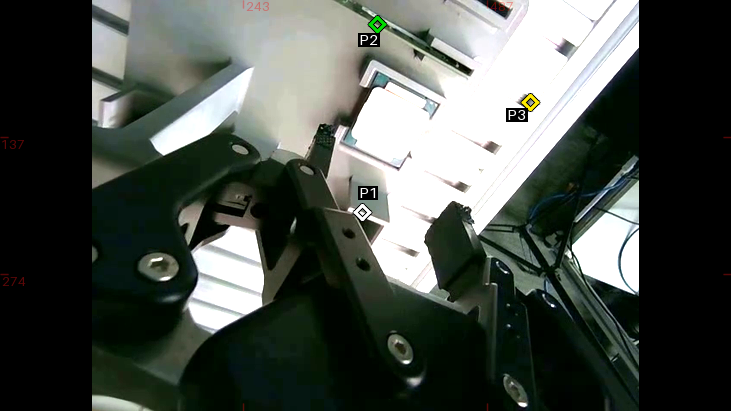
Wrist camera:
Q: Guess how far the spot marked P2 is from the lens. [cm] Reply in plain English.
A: 19.2 centimetres, roughly.
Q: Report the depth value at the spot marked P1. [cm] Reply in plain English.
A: The spot marked P1 sits about 24.1 centimetres away.
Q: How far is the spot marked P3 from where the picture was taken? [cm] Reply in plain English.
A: Its depth is about 24.6 centimetres.
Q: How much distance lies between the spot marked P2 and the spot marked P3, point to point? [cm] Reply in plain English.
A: 12.8 centimetres
